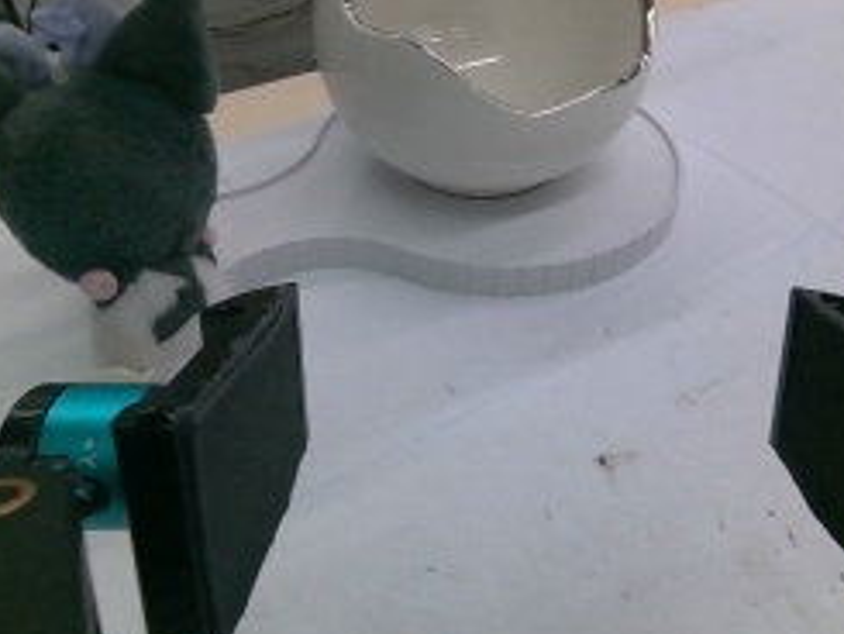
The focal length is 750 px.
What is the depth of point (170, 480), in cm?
7.0
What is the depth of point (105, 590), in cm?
20.3
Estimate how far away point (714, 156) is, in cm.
36.8
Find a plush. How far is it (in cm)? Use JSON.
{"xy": [91, 149], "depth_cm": 19.9}
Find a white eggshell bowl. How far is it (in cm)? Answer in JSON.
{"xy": [487, 18], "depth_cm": 34.6}
